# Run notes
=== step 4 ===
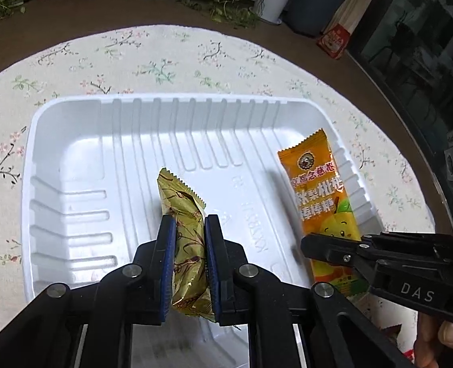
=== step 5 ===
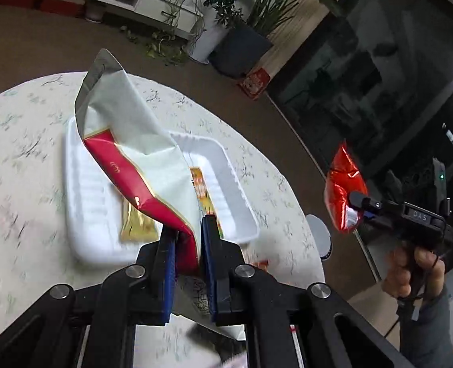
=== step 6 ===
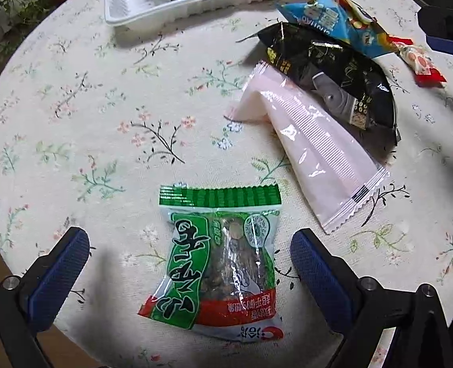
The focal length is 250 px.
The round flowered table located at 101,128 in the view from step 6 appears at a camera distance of 16.6 cm.
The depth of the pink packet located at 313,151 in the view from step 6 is 12.9 cm.
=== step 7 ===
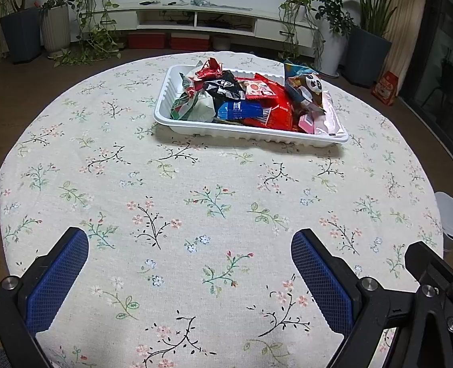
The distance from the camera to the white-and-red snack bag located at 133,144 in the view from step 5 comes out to 10.0 cm.
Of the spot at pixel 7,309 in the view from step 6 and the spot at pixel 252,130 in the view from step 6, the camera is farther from the spot at pixel 252,130 in the view from step 6.
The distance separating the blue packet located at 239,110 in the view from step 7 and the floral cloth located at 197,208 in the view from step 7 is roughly 14.2 cm.
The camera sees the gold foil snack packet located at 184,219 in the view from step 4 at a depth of 12.4 cm.
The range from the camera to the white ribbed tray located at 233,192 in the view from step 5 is 43.7 cm.
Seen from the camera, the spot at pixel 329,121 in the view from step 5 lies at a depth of 269.4 cm.
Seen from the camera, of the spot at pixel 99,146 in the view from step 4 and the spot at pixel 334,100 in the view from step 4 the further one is the spot at pixel 334,100 in the view from step 4.
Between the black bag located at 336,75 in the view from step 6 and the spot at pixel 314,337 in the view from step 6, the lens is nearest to the spot at pixel 314,337 in the view from step 6.
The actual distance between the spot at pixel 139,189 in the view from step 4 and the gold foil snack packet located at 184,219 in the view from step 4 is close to 6.6 cm.
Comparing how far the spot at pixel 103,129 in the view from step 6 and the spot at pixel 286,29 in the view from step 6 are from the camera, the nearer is the spot at pixel 286,29 in the view from step 6.
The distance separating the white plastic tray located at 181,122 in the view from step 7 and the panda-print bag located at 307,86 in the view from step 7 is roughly 19.5 cm.
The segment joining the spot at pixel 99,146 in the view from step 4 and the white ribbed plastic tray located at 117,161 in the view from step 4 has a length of 2.1 cm.
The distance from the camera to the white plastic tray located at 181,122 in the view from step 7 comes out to 29.4 cm.
